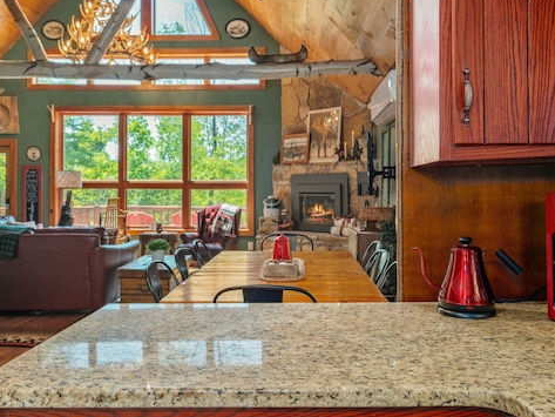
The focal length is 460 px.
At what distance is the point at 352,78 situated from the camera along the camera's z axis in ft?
21.2

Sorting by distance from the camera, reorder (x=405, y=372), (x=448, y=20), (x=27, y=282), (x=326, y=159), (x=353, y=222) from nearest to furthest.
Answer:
1. (x=405, y=372)
2. (x=448, y=20)
3. (x=27, y=282)
4. (x=353, y=222)
5. (x=326, y=159)

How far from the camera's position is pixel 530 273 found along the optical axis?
1.35 m

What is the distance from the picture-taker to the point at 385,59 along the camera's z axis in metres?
4.59

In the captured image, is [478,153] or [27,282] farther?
[27,282]

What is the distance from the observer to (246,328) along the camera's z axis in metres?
1.10

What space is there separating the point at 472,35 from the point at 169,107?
723 cm

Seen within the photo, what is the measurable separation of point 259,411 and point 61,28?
8631 millimetres

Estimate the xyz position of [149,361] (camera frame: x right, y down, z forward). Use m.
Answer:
(-0.25, 0.29, 0.87)

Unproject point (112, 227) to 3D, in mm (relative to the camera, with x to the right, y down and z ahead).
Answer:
(-2669, 302, 7323)

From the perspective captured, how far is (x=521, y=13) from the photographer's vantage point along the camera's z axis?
1074 millimetres

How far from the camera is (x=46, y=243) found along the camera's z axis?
13.4 feet

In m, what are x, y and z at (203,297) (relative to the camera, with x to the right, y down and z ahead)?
(-0.28, 0.34, 1.75)

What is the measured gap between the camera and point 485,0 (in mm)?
1073

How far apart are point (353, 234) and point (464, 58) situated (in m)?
3.85

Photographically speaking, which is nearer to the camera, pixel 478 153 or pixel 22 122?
pixel 478 153

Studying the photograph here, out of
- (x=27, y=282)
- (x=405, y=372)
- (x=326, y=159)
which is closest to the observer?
(x=405, y=372)

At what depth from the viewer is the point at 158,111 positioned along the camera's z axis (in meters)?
7.84

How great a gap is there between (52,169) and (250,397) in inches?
317

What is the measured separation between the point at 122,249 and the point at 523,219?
12.8 ft

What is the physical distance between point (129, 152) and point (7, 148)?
2069 millimetres

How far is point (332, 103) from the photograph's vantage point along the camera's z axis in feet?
24.0

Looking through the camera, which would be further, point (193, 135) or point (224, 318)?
point (193, 135)
